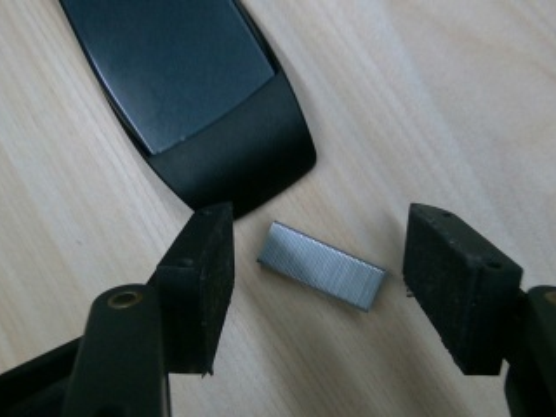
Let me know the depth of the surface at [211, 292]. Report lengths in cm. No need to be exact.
Its depth is about 7 cm.

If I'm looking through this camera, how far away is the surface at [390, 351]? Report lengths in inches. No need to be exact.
The camera is 4 in from the surface at [390, 351].

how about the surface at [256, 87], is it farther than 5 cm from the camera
Yes

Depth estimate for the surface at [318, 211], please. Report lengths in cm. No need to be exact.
I'd say 12 cm.

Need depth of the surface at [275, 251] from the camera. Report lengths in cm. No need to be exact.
Roughly 11 cm from the viewpoint.

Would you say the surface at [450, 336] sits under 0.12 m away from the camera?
Yes

